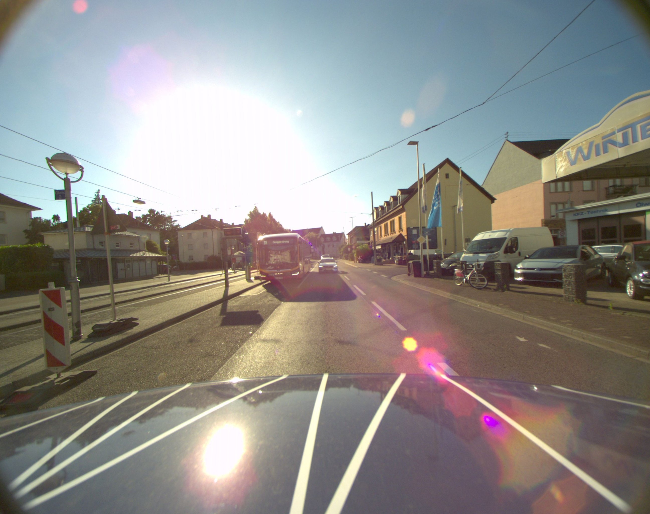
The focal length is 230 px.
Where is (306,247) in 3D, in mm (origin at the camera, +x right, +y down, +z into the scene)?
(-1796, -1059, 20162)

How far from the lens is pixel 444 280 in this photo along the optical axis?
1294 centimetres

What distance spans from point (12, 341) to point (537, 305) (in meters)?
14.1

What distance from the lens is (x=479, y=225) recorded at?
95.5ft

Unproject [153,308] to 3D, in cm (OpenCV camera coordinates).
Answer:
(-691, 193, 913)

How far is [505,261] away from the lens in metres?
10.4

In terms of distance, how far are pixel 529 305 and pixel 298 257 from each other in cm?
1092

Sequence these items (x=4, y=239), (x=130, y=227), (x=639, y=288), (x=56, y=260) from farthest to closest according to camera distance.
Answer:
(x=130, y=227) > (x=4, y=239) > (x=56, y=260) > (x=639, y=288)

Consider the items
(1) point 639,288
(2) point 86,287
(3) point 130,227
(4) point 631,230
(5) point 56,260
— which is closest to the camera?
(1) point 639,288

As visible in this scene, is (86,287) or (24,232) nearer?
(86,287)

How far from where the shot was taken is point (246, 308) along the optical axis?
813 centimetres

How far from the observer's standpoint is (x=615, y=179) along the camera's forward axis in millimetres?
7392

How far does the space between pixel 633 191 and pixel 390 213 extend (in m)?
30.3

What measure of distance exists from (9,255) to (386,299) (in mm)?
29780

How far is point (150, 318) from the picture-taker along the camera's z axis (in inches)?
264

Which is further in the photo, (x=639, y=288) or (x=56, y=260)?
(x=56, y=260)

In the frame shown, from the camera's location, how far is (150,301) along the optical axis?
35.2 ft

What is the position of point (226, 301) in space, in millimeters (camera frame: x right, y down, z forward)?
(-4074, 1729, 9356)

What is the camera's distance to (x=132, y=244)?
3300cm

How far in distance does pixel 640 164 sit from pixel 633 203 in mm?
10591

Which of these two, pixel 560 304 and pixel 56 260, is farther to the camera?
pixel 56 260

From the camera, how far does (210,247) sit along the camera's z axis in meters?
58.9

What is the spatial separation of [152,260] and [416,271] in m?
33.3
